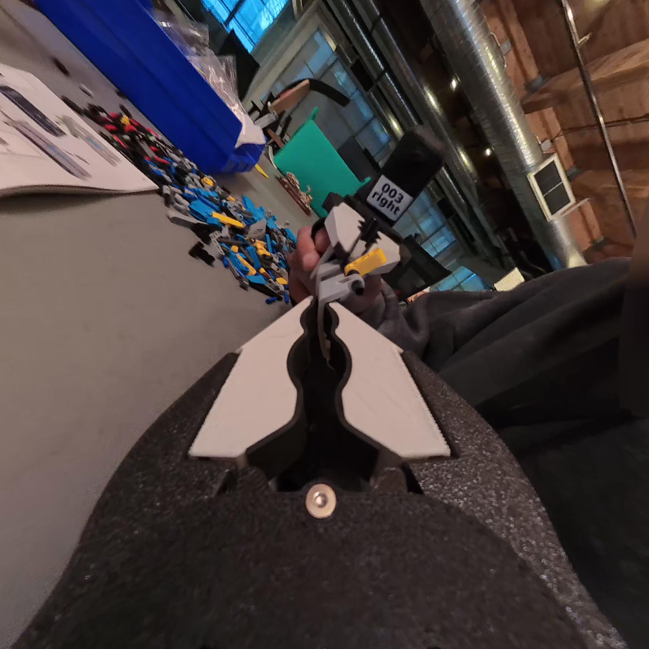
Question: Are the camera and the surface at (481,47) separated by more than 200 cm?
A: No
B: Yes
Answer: B

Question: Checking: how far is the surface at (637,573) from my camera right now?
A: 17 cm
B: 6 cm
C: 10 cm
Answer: A

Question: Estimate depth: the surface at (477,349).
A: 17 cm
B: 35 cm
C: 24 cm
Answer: B

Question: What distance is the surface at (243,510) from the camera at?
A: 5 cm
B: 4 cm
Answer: A

